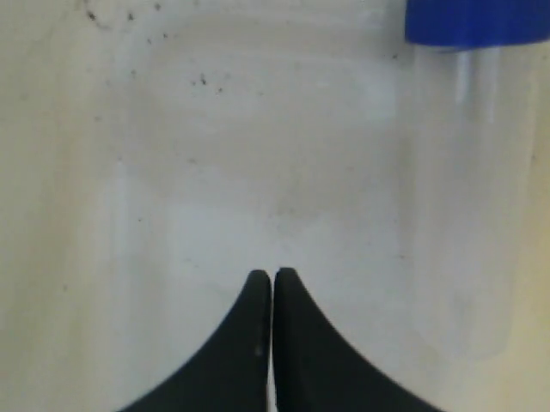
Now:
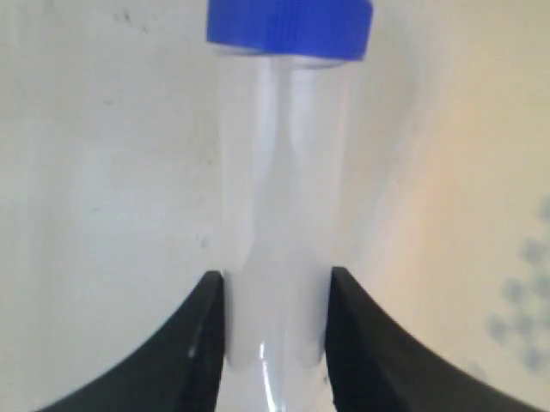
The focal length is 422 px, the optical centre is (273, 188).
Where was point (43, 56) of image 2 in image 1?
[152, 121]
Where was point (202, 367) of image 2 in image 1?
on the gripper
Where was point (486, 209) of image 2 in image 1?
out of view
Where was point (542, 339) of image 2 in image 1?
out of view
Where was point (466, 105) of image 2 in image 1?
out of view
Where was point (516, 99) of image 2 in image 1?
out of view
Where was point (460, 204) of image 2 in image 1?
out of view
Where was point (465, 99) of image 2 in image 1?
out of view
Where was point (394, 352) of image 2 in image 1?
on the gripper
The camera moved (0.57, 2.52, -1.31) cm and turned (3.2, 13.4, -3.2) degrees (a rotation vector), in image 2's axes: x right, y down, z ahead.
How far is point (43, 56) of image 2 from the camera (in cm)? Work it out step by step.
Match in image 1: (152, 121)
Lens distortion: small
Corrected for the turn = (152, 121) rotated by (-3.2, -13.4, 3.2) degrees = (41, 129)
Shift in y = 129 - 56 = 73 px
Pixels from centre = 129 - 188 = -59 px
Depth = (focal length * move down - pixels from centre * move ahead) / shift = (422 * 2.52 - (-59) * (-1.31)) / 73 = (1063.44 - 77.29) / 73 = 986.15 / 73 = 13.5 cm
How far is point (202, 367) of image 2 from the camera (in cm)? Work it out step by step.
Match in image 1: it moves with the camera, so can't triangulate
Estimated depth ≈ 7.1 cm
